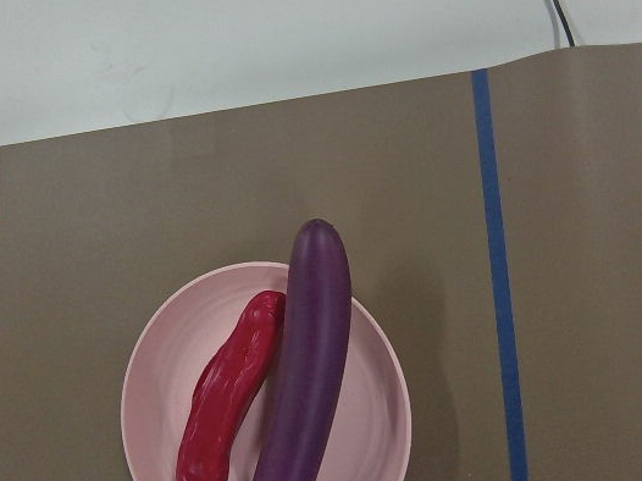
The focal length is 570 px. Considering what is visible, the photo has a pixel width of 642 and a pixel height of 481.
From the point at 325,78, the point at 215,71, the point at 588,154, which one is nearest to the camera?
the point at 588,154

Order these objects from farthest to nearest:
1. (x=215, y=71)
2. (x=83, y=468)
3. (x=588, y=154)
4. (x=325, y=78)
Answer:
(x=215, y=71) > (x=325, y=78) > (x=83, y=468) > (x=588, y=154)

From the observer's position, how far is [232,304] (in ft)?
1.31

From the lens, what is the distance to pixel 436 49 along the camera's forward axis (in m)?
0.48

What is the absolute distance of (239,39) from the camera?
537 mm

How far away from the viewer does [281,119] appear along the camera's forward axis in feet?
1.36

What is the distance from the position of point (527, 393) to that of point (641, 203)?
135mm

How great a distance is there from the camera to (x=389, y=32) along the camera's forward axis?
49.5 cm

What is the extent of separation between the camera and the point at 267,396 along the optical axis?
1.270 feet

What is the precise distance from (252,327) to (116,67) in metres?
0.35

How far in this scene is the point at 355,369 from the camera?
14.73 inches

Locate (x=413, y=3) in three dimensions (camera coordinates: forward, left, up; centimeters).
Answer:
(49.3, -8.0, 20.6)

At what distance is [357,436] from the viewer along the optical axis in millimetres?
370

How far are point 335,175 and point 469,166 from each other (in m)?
0.09

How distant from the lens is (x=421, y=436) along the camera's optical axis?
365 millimetres

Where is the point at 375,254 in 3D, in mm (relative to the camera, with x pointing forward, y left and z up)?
(386, -37, -10)

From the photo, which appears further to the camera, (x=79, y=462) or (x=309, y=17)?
(x=309, y=17)

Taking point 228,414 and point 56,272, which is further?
point 56,272

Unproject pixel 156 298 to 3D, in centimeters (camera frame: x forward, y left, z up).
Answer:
(42.6, 12.4, -4.4)

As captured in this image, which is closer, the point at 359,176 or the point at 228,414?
the point at 228,414

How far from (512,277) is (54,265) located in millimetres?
349

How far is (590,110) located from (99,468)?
426mm

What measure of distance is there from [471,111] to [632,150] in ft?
0.33
